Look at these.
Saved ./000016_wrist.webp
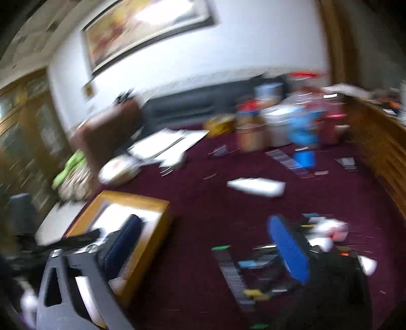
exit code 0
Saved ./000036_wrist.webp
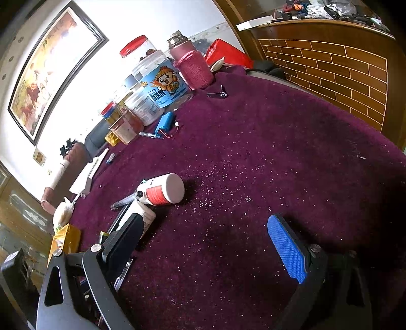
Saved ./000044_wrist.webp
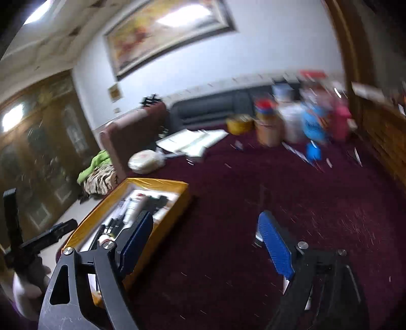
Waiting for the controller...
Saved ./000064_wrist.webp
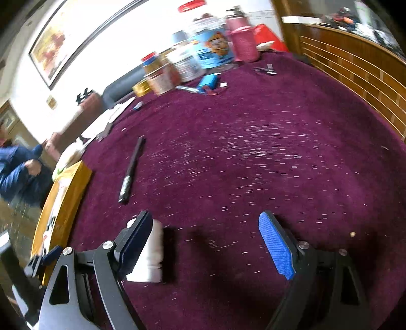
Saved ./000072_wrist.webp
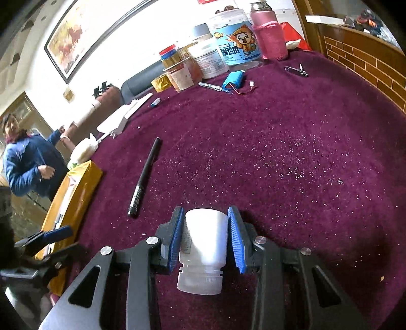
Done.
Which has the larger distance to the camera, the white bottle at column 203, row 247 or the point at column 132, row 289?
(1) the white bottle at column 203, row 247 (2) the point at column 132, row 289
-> 1
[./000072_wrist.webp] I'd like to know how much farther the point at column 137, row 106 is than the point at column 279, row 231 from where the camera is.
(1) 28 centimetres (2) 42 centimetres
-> 2
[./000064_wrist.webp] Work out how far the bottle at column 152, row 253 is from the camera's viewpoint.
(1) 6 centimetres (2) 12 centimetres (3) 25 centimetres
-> 2
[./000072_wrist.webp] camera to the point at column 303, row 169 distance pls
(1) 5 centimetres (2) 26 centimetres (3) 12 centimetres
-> 3
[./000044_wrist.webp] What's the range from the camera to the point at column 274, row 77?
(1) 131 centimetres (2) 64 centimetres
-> 1
